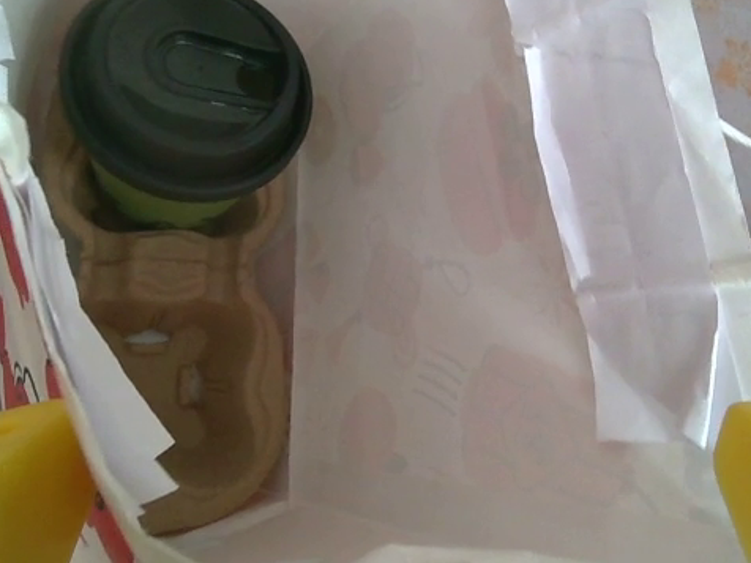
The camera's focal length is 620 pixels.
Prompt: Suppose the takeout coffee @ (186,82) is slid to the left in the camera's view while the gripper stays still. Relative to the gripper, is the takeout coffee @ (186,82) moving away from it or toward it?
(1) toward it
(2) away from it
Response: (2)

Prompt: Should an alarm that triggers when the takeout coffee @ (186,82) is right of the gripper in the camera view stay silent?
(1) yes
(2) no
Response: (1)

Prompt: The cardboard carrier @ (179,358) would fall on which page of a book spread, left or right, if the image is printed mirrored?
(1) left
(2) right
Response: (2)

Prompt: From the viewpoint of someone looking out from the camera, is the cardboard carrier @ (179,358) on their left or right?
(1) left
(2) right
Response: (1)

